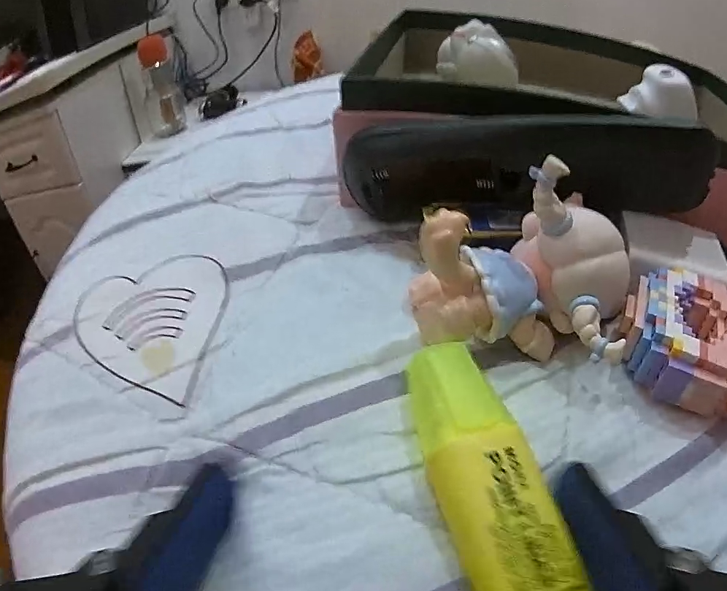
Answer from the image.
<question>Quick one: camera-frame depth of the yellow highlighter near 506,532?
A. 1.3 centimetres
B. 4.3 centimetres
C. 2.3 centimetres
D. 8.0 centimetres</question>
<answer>D</answer>
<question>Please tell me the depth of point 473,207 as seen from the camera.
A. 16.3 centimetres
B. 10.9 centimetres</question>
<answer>A</answer>
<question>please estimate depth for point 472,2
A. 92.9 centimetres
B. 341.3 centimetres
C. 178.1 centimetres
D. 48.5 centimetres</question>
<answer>A</answer>
